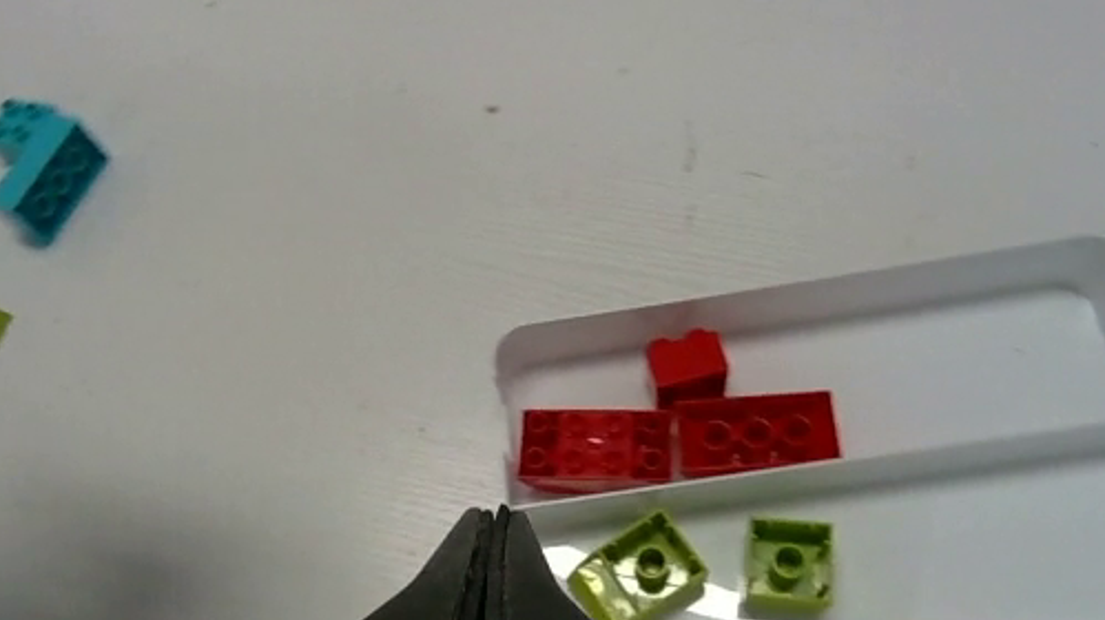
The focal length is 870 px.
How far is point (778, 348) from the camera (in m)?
0.386
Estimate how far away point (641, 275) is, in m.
0.414
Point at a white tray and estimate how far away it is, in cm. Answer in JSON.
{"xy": [1030, 501], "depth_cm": 34.5}
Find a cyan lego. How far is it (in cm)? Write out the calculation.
Location: (56, 158)
Edge pixels: (2, 209), (66, 116)
Size in the image = √((66 - 2)² + (209 - 116)²) = 113 px
Actual size ≈ 6.2 cm
Distance from the camera = focal length · actual size / size in the image = 870 · 6.2 / 113 = 47.7 cm
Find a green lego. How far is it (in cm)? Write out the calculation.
Location: (643, 576)
Edge pixels: (612, 541), (664, 616)
Size in the image = √((664 - 612)² + (616 - 541)²) = 91 px
Actual size ≈ 3.5 cm
Distance from the camera = focal length · actual size / size in the image = 870 · 3.5 / 91 = 33.5 cm
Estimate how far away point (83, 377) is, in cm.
43.7
